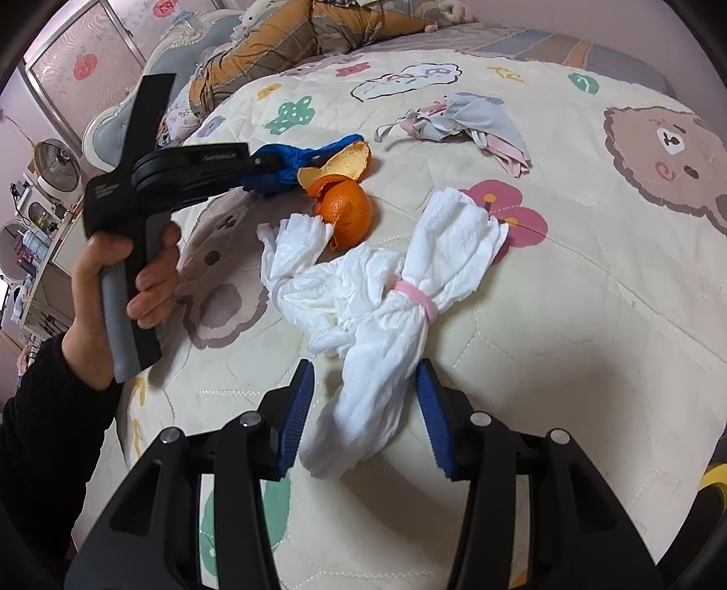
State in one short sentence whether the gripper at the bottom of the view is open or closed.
The gripper is open.
Is the spot at (278, 371) further away from the camera than the orange at pixel (348, 213)?
Nope.
What's the camera depth reading for the grey-pink cloth at pixel (468, 123) in centimetres?
18.2
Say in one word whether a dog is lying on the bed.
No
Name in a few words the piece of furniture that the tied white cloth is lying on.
On the bed
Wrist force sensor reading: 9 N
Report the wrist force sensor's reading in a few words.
9 N
